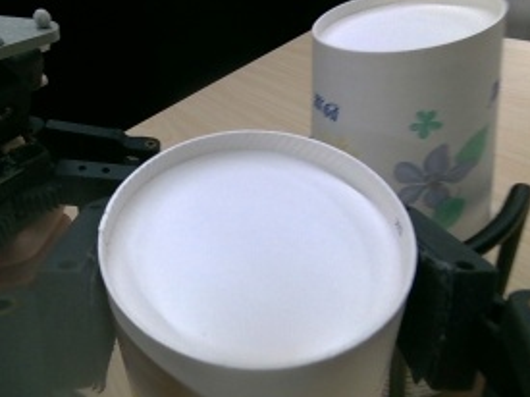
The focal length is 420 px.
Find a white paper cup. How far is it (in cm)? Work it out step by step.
Position in the image: (257, 255)
Edges: (105, 280), (411, 280)
Span in pixels = 411 − 105 = 306 px
Actual span ≈ 4.8 cm
Depth = focal length × actual span / span in pixels = 420 × 4.8 / 306 = 6.6 cm
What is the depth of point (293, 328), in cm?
6.4
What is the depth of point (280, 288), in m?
0.068
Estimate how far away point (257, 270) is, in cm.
7.0
